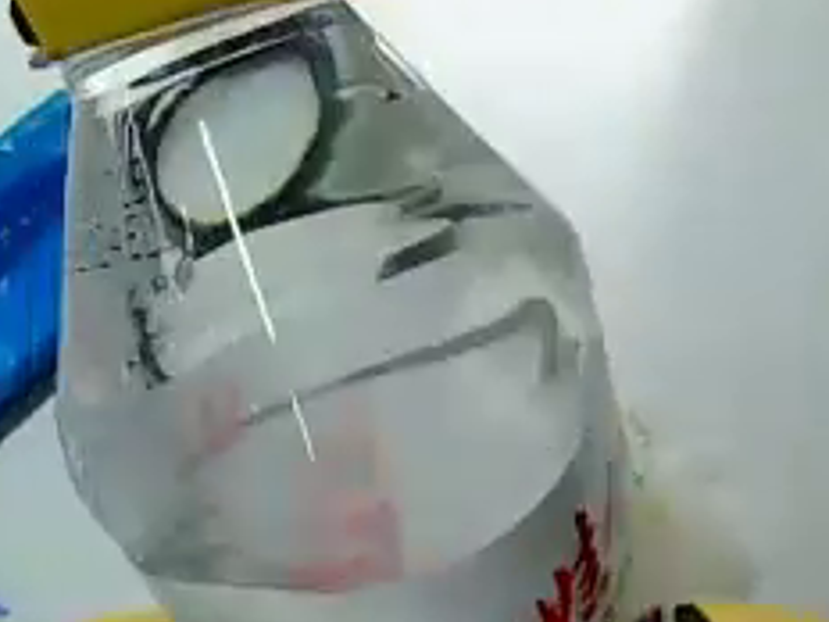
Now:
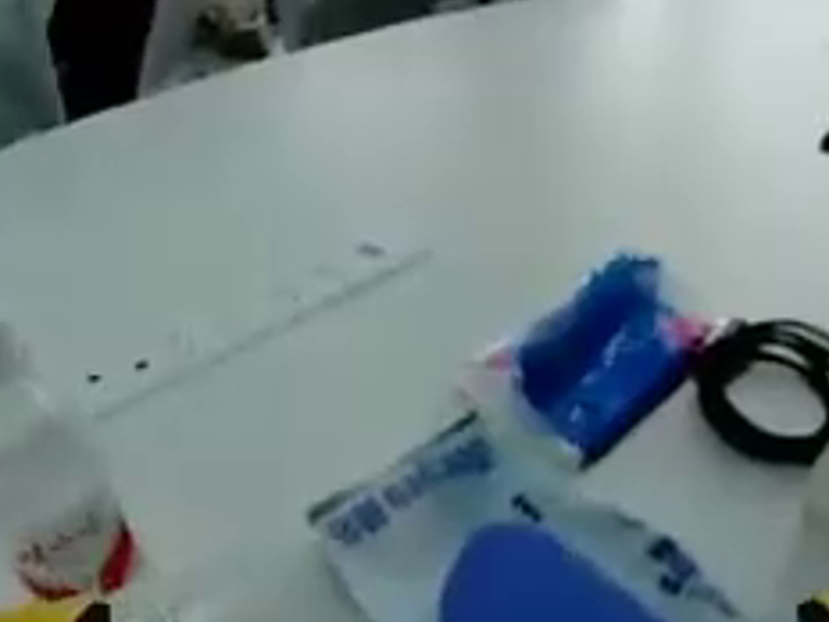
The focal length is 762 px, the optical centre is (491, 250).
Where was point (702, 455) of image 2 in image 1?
hidden
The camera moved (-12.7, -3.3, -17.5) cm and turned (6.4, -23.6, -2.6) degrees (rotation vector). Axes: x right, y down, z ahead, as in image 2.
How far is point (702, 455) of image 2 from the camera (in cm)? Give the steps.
Same point in image 1: hidden, so can't triangulate
Estimated depth ~ 38.2 cm
